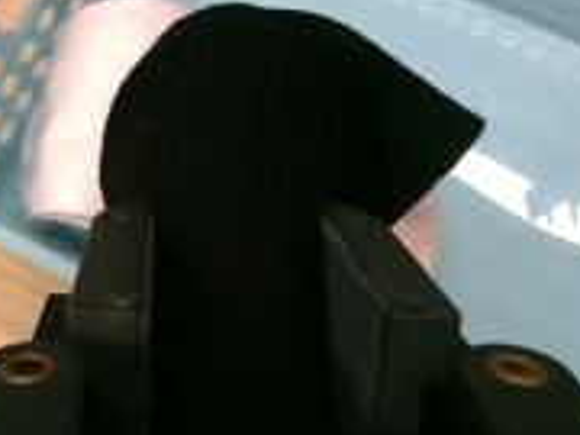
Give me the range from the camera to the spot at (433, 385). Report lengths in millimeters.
76
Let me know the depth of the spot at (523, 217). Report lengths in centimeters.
29.4
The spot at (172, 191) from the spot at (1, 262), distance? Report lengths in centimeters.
21.3
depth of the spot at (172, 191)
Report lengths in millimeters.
95
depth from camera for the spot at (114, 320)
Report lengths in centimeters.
6.9
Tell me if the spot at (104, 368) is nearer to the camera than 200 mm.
yes
